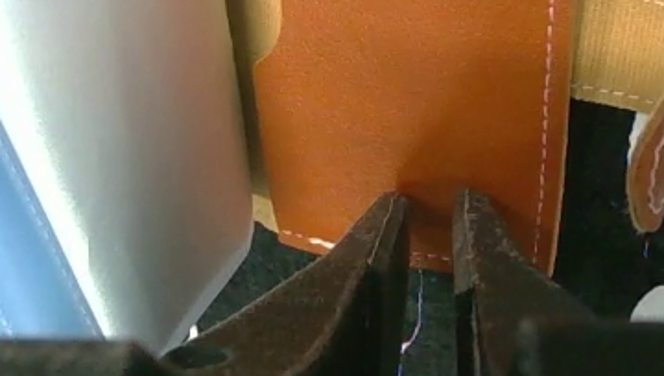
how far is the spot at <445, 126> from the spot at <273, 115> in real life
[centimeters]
The distance is about 3.4 cm.
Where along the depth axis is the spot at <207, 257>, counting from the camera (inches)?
6.1 in or so.
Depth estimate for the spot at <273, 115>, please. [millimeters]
The camera is 155 mm from the spot at <273, 115>.
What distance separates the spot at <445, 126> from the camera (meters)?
Somewhere near 0.140 m.
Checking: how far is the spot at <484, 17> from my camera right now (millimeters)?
Close to 127 mm.
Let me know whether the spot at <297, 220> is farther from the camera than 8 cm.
Yep
